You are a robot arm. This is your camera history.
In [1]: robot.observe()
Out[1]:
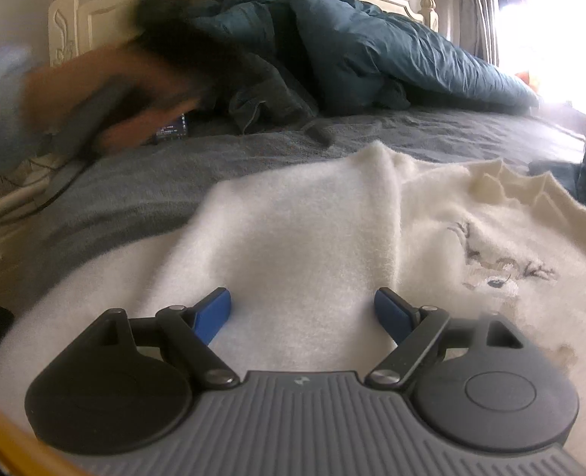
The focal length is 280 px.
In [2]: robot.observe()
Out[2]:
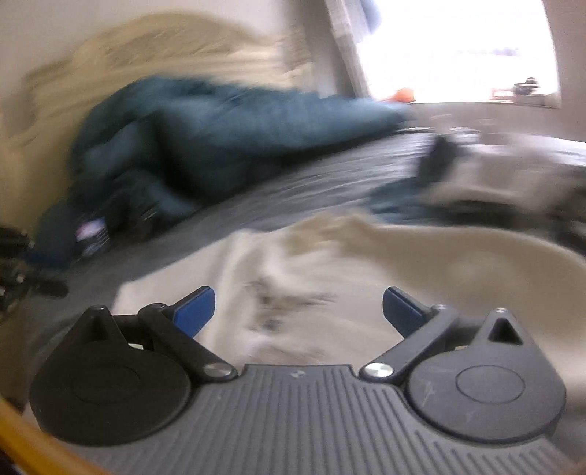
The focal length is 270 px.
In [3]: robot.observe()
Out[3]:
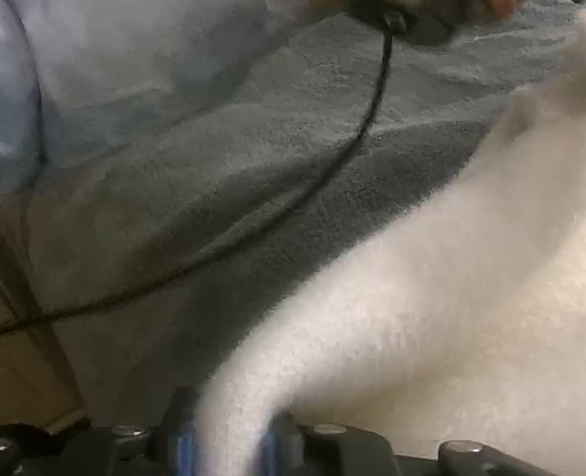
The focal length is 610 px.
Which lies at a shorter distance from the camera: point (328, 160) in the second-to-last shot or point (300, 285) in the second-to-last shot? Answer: Point (300, 285) in the second-to-last shot.
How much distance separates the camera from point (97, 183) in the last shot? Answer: Around 43.2 centimeters.
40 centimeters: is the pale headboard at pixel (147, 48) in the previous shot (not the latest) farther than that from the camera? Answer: Yes.
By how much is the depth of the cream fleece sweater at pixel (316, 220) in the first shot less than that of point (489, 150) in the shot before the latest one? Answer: 8.1 centimeters.
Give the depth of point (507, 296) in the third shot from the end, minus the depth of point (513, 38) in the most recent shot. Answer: -31.7 centimeters.
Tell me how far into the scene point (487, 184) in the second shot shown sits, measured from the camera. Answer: Around 24.5 centimeters.
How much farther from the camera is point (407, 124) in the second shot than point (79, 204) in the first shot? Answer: 97.1 centimeters.
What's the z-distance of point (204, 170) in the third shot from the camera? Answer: Around 40.0 centimeters.
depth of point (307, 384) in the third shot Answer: Around 11.7 centimeters.
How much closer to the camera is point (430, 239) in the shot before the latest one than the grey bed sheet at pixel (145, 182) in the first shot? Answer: 6.9 centimeters.
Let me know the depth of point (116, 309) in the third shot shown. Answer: Around 32.2 centimeters.
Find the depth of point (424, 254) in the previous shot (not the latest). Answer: Around 25.0 centimeters.
